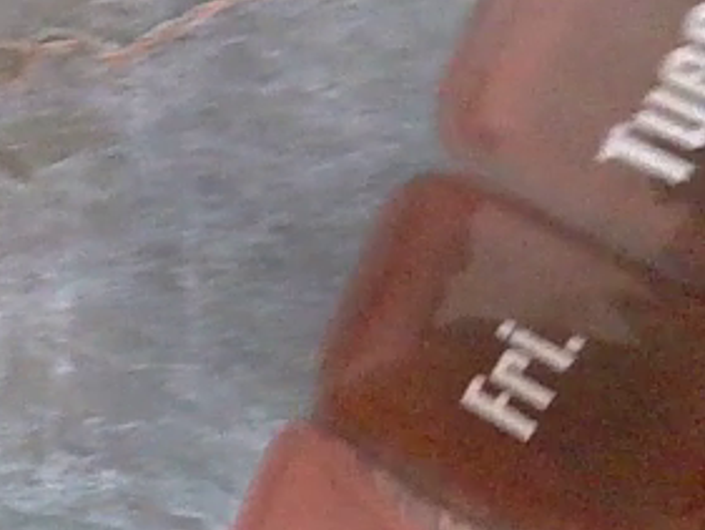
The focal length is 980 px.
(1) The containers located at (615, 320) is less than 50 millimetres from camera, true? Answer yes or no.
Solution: no
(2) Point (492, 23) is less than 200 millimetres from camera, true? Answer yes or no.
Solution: yes
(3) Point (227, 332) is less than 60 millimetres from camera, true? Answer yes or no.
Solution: no
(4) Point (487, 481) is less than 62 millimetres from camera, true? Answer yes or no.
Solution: no
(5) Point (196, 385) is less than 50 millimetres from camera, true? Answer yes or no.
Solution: no
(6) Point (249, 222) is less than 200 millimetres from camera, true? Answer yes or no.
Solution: yes
